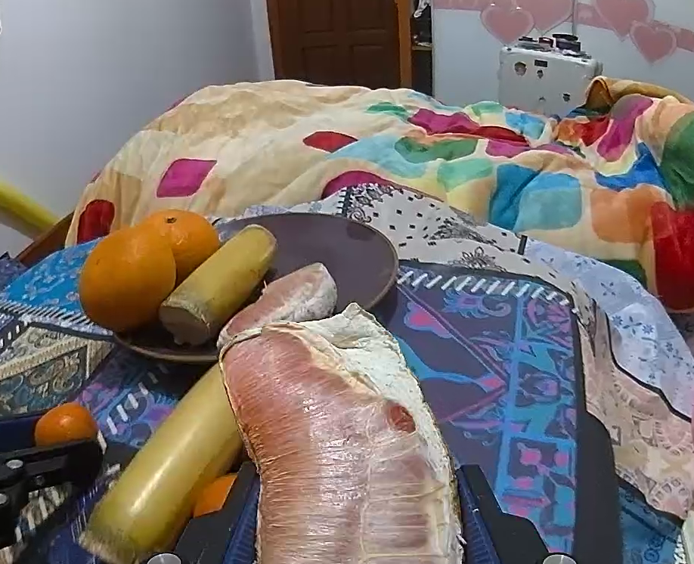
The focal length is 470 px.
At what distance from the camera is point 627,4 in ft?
4.834

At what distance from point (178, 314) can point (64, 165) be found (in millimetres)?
1551

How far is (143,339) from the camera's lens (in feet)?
0.836

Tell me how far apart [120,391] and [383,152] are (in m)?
0.484

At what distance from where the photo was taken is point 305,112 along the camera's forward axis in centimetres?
91.5

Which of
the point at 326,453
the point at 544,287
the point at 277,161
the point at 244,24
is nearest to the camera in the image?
the point at 326,453

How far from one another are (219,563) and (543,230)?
523 mm

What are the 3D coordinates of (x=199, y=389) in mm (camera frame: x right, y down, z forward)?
(-66, 46, 197)

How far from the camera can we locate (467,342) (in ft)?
0.850

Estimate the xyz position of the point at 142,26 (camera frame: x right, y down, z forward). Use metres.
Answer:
(-0.875, -1.158, 1.688)

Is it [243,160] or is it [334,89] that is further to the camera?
[334,89]

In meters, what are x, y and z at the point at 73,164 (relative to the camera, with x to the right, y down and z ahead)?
(-0.982, -0.468, 1.464)

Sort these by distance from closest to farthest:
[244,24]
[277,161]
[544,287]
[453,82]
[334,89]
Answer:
1. [544,287]
2. [277,161]
3. [334,89]
4. [453,82]
5. [244,24]

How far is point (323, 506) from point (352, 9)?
110.73 inches

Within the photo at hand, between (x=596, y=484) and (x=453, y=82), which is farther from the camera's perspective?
(x=453, y=82)

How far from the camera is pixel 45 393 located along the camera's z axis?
9.78 inches

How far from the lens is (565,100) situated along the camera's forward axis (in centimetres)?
148.5

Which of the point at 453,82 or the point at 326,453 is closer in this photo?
the point at 326,453

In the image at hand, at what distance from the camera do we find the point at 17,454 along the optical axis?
149mm

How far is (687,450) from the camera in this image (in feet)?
1.106

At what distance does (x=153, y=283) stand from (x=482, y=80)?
78.89 inches

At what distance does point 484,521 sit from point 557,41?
6.265 feet

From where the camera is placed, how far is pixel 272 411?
0.108 meters
